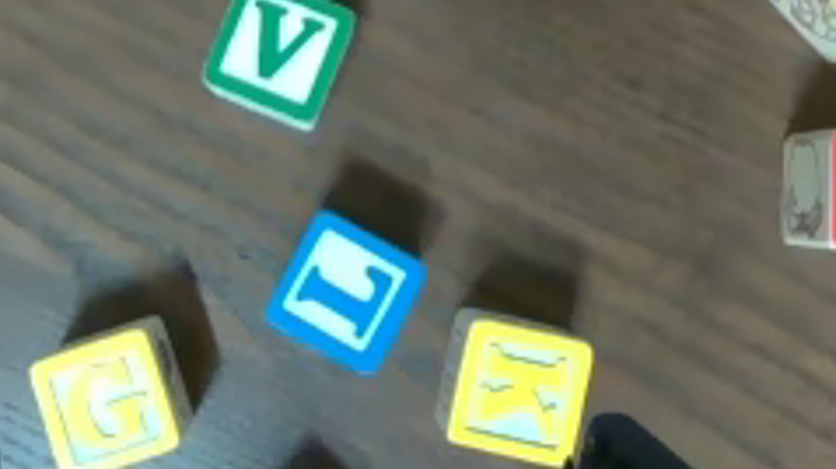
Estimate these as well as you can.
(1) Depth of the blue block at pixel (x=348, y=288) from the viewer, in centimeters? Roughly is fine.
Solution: Roughly 27 cm.
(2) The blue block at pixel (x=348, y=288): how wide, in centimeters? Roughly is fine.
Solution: Roughly 3 cm.
